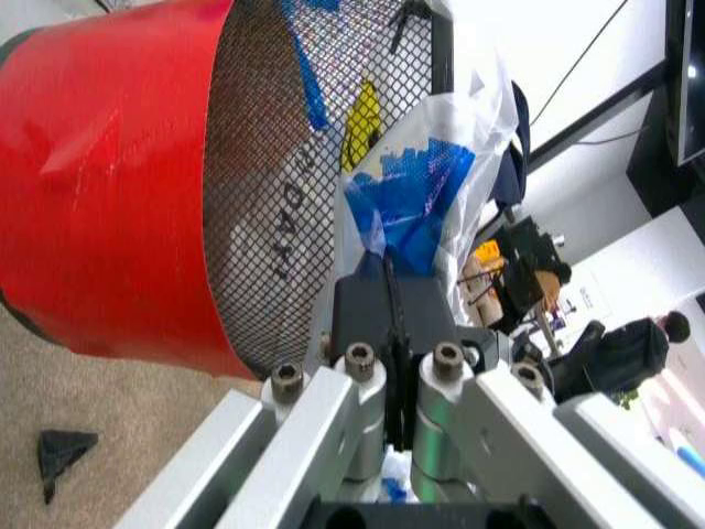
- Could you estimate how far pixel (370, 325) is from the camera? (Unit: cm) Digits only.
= 10.4
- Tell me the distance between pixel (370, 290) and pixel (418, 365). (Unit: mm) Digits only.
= 27
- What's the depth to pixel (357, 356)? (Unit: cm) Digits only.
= 9.1
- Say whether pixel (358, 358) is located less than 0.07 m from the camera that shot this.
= No.
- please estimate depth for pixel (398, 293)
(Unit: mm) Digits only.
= 115
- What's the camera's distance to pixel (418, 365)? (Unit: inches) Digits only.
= 3.8
